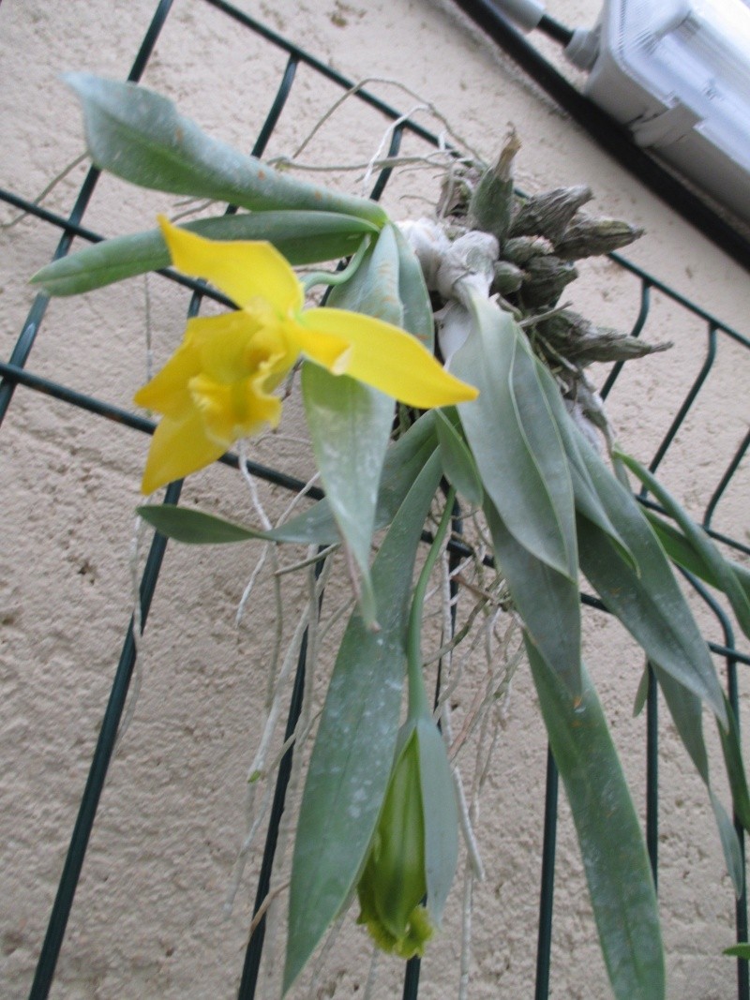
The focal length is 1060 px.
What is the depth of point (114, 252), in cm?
36.3
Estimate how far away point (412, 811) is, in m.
0.33
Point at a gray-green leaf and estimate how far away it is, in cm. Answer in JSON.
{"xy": [356, 738], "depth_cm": 32.3}
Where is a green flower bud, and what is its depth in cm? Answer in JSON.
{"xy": [411, 845], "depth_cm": 32.3}
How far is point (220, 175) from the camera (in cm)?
36.2
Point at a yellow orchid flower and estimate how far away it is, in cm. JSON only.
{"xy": [264, 355], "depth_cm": 30.3}
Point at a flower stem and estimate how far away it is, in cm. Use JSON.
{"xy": [416, 618], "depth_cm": 35.1}
